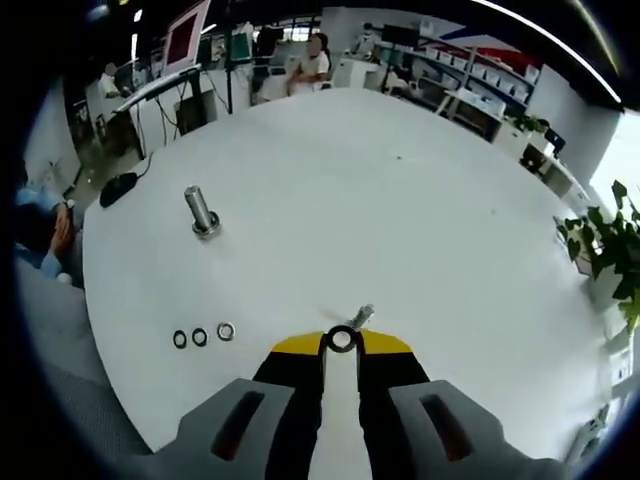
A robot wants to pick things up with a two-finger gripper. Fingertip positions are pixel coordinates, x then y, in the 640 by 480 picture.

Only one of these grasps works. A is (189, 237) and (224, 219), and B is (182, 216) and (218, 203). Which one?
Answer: B

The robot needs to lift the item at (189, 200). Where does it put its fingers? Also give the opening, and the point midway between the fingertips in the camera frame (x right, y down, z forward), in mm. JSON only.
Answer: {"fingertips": [[188, 216], [212, 206]], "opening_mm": 31, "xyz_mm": [-150, -31, 199]}

